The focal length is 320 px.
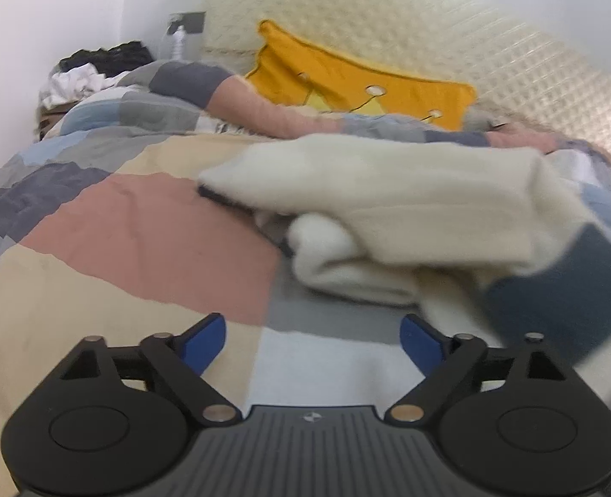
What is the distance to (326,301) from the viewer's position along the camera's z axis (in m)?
0.223

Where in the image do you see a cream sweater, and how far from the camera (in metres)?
[400,202], 0.207 metres

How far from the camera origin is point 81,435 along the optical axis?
0.146 ft

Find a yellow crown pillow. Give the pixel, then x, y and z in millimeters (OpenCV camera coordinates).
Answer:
[357, 91], at (129, -398, 735)

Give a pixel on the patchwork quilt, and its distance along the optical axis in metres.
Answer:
(144,241), 0.249 metres

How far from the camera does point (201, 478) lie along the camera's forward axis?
4.2 cm

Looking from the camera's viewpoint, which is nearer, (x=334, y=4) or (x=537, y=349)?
(x=537, y=349)

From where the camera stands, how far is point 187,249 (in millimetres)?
250

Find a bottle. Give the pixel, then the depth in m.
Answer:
(178,40), 0.935 m

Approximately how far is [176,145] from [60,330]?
35.3cm

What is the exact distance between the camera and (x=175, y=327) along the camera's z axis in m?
0.183

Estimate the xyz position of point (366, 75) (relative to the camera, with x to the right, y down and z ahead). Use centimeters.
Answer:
(16.3, -46.8, 76.7)

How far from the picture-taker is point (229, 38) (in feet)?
2.862

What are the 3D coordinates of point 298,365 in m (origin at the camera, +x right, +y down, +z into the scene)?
(-0.004, 0.067, 0.175)

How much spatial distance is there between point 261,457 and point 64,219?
312mm

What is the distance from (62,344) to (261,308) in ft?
0.450

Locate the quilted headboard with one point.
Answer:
[506,75]

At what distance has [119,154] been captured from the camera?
1.307 feet

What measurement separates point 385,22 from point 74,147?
0.908 meters

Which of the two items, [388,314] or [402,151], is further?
[402,151]

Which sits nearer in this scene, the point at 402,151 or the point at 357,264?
the point at 357,264

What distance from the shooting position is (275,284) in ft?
0.766
